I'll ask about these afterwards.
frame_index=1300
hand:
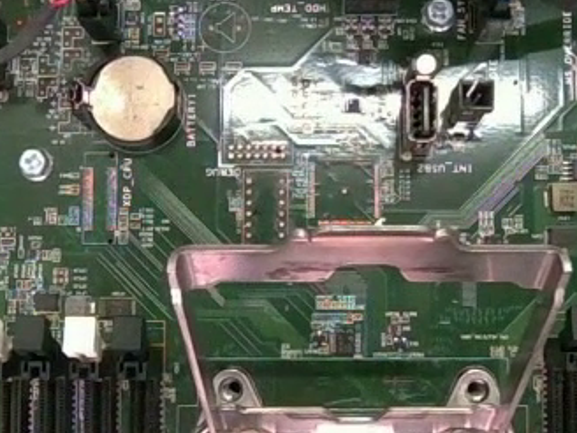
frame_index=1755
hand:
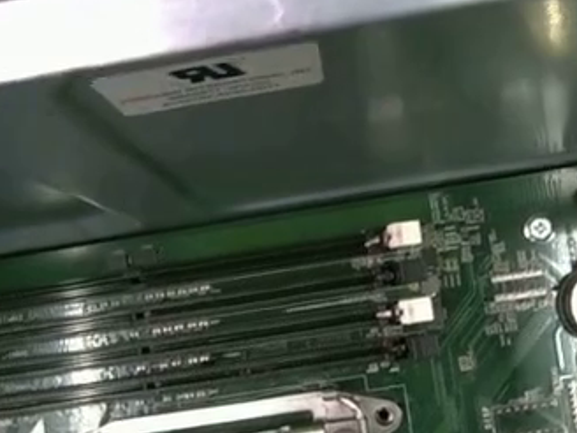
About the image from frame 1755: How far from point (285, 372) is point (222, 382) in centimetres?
1.9 centimeters.
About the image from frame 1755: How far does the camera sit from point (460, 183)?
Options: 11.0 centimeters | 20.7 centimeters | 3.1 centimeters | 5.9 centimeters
20.7 centimeters
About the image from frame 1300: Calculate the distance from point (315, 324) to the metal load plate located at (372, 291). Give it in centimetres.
1.5 centimeters.
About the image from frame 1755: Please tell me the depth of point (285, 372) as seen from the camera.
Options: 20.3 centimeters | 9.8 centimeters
20.3 centimeters
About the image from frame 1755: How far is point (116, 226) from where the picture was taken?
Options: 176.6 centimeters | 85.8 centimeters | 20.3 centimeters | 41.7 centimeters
20.3 centimeters
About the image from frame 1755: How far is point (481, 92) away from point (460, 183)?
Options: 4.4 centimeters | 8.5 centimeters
8.5 centimeters
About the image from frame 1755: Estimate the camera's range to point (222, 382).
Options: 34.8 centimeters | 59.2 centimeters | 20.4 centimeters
20.4 centimeters
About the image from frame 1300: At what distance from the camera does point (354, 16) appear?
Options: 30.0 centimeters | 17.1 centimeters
17.1 centimeters
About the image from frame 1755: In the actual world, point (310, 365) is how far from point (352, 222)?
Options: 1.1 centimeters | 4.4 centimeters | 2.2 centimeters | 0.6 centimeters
4.4 centimeters
